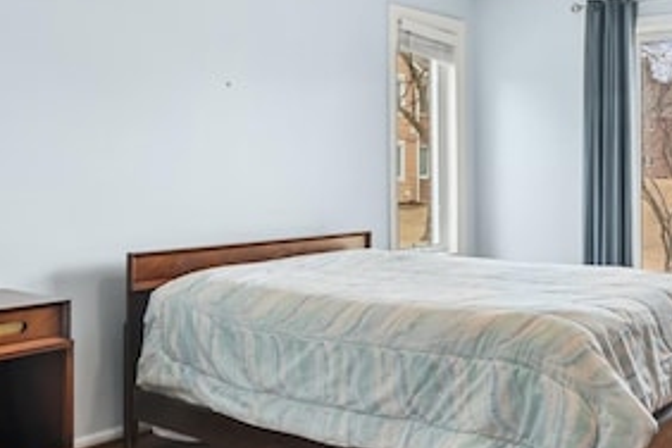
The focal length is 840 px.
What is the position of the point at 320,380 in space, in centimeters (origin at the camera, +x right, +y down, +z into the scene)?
(-4, 54, 300)

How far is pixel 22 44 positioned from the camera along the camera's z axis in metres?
3.54

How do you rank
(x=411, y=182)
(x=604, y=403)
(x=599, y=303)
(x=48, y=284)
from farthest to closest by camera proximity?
(x=411, y=182) > (x=48, y=284) > (x=599, y=303) > (x=604, y=403)

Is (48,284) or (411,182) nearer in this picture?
(48,284)

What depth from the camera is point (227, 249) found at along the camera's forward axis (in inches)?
162

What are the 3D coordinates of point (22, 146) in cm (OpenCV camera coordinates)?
(-125, -32, 357)

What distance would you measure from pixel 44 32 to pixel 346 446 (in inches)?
82.6

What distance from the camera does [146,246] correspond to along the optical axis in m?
4.01

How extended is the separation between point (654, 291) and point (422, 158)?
2886 millimetres

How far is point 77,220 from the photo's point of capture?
3.76 metres

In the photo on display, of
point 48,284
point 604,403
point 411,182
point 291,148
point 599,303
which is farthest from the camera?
point 411,182

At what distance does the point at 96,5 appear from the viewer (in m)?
3.76

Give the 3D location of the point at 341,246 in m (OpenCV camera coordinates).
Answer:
(0.05, 0.12, 4.74)

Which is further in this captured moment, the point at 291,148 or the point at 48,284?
the point at 291,148

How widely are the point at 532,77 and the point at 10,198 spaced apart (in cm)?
346

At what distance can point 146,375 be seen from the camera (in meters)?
3.67

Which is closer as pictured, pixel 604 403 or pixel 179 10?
pixel 604 403

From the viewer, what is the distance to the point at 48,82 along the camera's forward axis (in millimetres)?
3631

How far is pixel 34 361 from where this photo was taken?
3.27m

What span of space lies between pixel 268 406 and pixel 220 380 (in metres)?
0.29

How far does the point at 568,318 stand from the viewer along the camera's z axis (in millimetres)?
2563

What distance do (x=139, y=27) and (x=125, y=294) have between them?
1.21 metres

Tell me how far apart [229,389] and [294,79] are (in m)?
1.96
